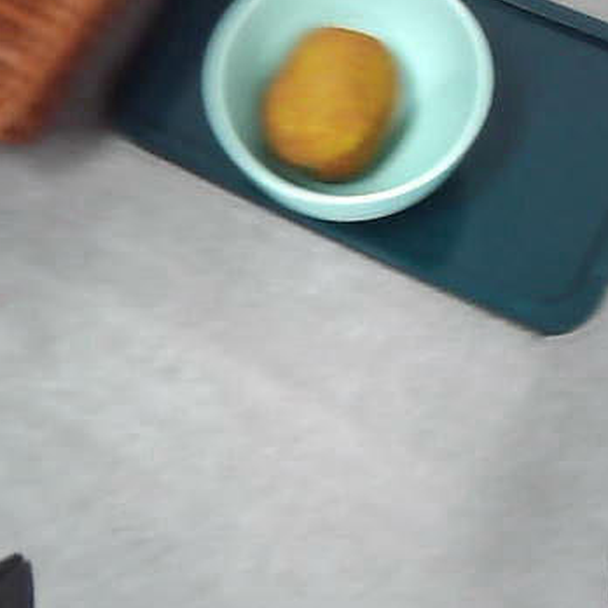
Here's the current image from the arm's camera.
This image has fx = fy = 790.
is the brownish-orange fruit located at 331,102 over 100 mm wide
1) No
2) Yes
1)
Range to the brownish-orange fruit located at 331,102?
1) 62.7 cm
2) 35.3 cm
2)
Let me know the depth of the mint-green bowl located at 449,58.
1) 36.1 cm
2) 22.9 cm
1)
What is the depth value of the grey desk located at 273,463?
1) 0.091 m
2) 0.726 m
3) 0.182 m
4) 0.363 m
4)
